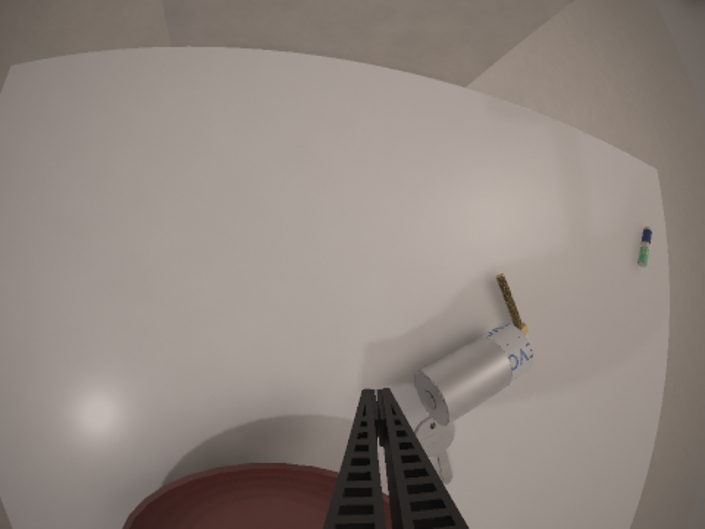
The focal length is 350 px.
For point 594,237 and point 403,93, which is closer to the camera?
point 403,93

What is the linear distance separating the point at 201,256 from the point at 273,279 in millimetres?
37

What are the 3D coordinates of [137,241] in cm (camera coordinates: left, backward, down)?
(10.4, -14.7, -1.1)

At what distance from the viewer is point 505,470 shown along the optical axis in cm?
20.2

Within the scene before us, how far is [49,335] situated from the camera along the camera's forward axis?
0.13 metres

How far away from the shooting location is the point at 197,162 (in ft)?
0.52

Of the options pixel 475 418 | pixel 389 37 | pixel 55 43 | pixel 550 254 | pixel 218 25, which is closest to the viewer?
pixel 475 418

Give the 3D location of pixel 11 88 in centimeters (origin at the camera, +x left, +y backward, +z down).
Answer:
(21.0, -12.2, -10.8)

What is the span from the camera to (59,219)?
0.13 meters

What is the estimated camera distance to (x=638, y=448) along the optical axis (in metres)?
0.26

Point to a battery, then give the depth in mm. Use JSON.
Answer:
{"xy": [473, 373], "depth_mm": 161}

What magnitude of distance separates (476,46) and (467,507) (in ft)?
2.35

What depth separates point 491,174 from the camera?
0.21 metres

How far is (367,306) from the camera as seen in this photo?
180 millimetres

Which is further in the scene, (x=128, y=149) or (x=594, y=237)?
(x=594, y=237)

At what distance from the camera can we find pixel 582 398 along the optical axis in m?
0.23

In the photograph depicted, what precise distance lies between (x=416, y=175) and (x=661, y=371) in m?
0.38

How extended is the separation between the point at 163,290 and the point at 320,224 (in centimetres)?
8.5

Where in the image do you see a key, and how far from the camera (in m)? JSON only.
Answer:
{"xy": [436, 444], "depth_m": 0.183}

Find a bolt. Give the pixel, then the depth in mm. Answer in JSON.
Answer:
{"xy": [510, 303], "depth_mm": 200}
